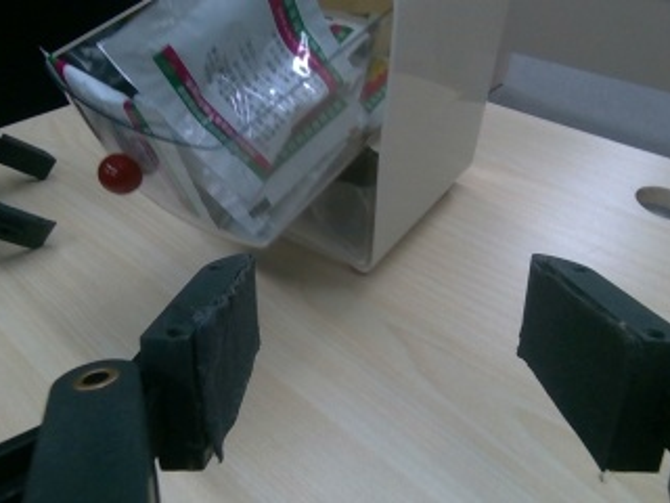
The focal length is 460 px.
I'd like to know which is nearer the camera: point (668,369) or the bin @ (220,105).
point (668,369)
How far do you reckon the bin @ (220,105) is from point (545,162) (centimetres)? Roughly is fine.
34 centimetres
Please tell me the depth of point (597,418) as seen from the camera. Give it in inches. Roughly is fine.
3 inches
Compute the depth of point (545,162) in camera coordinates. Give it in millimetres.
411 millimetres
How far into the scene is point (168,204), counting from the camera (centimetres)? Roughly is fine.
21 centimetres
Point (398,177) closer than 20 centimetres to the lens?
no
